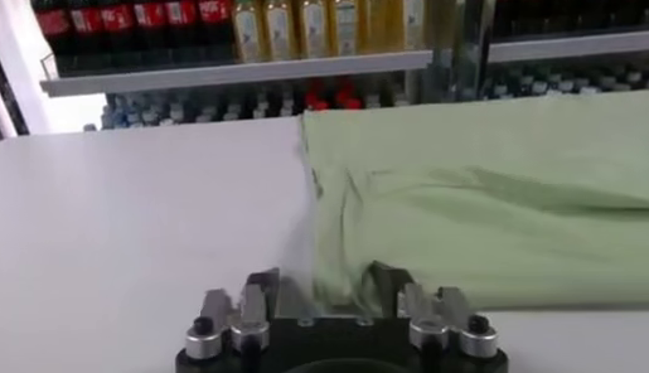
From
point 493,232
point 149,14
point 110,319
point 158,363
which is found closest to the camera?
point 158,363

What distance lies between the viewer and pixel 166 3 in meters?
0.856

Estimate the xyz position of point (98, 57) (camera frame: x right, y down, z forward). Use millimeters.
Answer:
(-514, -294, 907)

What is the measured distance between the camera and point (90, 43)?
0.890m

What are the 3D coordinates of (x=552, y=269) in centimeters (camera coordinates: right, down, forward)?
(12.8, 4.6, 23.8)

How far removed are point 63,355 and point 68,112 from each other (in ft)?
5.546

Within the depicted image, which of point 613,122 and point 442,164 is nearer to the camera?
point 442,164

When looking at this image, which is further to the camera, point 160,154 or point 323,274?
point 160,154

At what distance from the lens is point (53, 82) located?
36.06 inches

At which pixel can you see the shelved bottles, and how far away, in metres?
(277, 5), 0.876 metres

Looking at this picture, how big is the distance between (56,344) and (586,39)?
3.585 ft

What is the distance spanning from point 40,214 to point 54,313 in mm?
113

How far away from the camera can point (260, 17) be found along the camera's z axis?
89.1 cm

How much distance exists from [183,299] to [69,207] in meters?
0.147

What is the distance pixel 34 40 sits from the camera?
56.61 inches

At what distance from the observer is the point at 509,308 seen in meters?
0.252

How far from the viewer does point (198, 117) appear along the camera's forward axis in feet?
3.431

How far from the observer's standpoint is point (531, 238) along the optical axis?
26.3 centimetres
